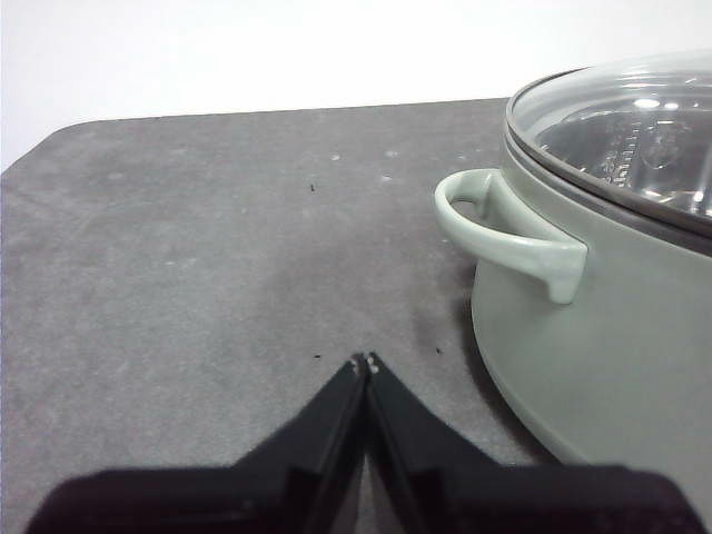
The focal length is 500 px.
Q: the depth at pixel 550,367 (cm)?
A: 21.5 cm
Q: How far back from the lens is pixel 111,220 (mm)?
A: 459 mm
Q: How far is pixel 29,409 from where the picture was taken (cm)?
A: 27.7 cm
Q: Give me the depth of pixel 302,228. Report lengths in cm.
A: 44.0 cm
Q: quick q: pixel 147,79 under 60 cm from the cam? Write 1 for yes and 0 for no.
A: 0
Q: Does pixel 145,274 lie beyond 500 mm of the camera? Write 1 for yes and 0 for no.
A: 0
